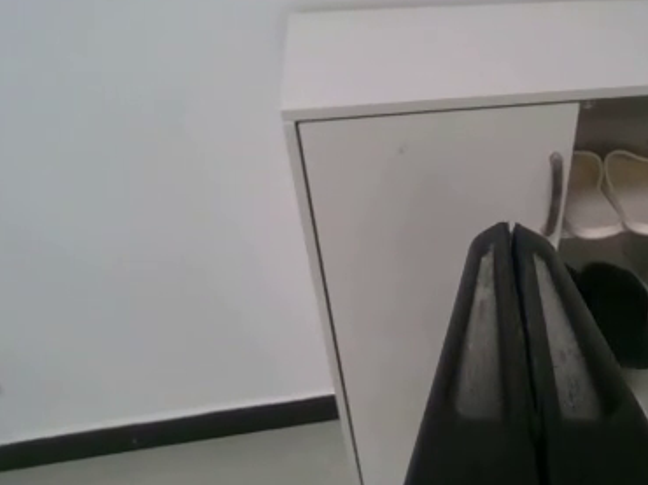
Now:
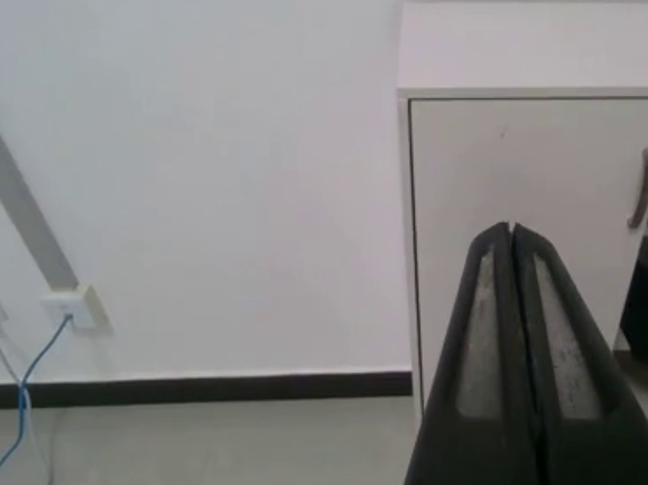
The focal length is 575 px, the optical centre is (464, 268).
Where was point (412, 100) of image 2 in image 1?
[299, 122]
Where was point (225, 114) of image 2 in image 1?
[103, 144]
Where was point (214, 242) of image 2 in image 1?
[109, 282]
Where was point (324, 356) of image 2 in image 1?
[247, 389]
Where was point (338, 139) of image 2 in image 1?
[235, 161]
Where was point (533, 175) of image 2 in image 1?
[438, 190]
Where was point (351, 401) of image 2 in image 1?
[281, 433]
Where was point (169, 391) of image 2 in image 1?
[76, 446]
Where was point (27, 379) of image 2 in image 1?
out of view
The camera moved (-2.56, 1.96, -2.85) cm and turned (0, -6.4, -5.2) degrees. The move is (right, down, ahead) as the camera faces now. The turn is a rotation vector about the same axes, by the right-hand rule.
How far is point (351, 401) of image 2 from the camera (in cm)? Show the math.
Same point in image 1: (281, 433)
Lens distortion: small
Corrected for the turn = (281, 433) rotated by (0, 6.4, 5.2) degrees = (336, 414)
Shift in x = 336 - 351 = -15 px
Pixels from centre = 336 - 464 = -128 px
Depth = (focal length * move right - pixels from centre * move ahead) / shift = (575 * (-2.56) - (-128) * (-2.85)) / (-15) = (-1472 - 364.8) / (-15) = -1836.8 / (-15) = 122.5 cm
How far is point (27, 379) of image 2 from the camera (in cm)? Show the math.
Same point in image 1: out of view, so can't triangulate
Estimated depth ≈ 113.4 cm
